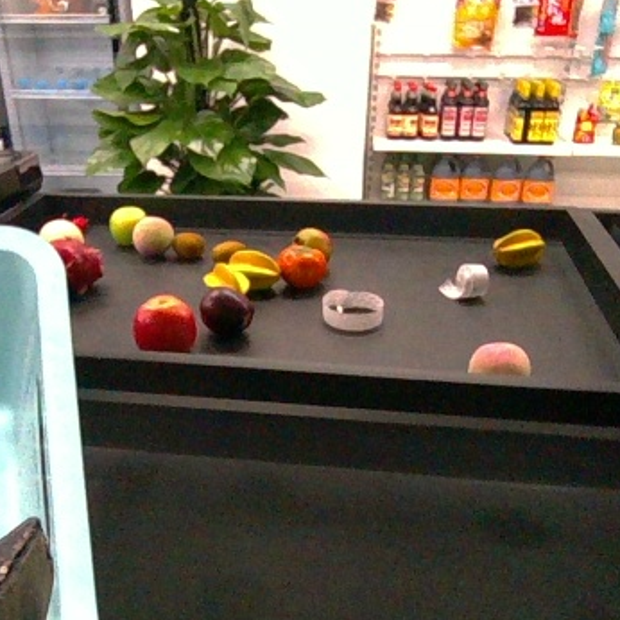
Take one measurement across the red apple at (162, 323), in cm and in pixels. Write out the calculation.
True span ≈ 9.6 cm
Endpoints: (133, 323), (198, 323)
Span in the image = 198 - 133 = 65 px
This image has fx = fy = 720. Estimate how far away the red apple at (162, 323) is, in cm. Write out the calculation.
Distance = focal length × true span / span in the image = 720 × 9.6 / 65 = 106.3 cm
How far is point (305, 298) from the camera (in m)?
1.236
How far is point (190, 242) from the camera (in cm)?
139.2
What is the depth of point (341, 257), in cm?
140.1
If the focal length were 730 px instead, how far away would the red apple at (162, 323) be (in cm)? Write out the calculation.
Distance = focal length × true span / span in the image = 730 × 9.6 / 65 = 107.8 cm
